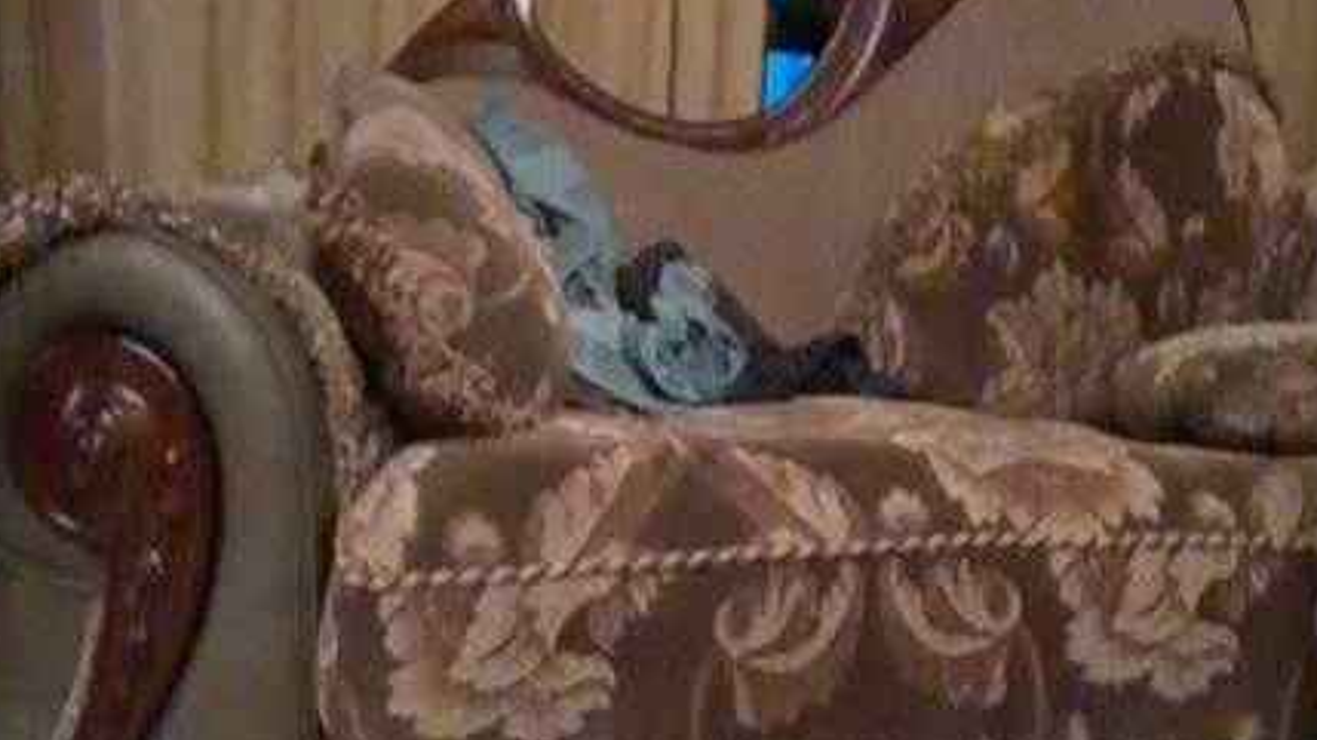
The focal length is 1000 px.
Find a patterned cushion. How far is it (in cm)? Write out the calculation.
Location: (1097, 219)
Edges: (878, 365), (1275, 120)
Size in pixels = √((1275 − 878)² + (365 − 120)²) = 467 px
True size ≈ 75.1 cm
Distance from the camera = focal length × true size / size in pixels = 1000 × 75.1 / 467 = 160.8 cm
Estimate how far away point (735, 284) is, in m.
1.700
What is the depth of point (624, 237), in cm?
164.8
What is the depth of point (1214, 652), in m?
0.951
